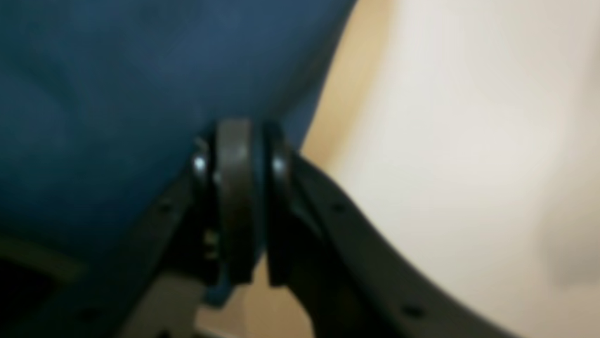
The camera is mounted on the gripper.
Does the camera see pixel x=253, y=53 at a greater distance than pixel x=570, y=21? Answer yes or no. no
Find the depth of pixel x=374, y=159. roughly 18.5 cm
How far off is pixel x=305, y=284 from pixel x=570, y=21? roughly 22.9 cm
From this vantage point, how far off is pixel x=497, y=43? roughly 21.3 cm
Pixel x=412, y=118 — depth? roughly 19.3 cm
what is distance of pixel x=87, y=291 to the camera roughly 5.8 cm
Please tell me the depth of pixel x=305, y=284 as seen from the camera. roughly 8.9 cm
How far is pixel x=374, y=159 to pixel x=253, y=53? roughly 7.4 cm
